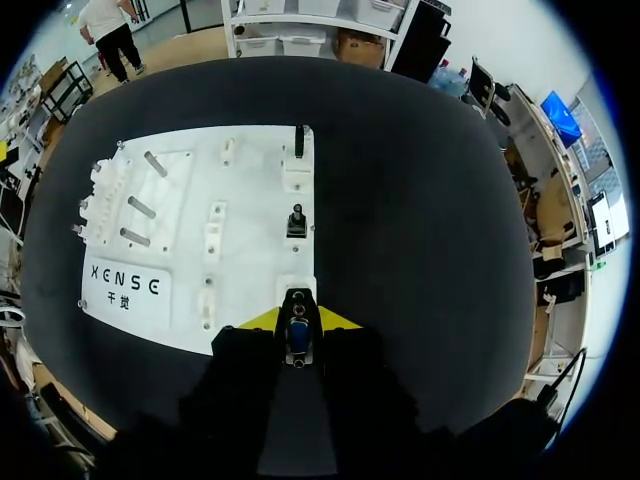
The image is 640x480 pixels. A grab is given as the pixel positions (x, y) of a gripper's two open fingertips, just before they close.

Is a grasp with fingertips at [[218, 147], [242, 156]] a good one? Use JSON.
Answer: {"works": true}

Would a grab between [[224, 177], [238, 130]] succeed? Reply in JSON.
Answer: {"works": true}

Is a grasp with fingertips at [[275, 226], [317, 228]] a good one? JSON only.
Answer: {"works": true}

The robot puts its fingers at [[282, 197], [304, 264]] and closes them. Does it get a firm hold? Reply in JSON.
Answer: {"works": true}

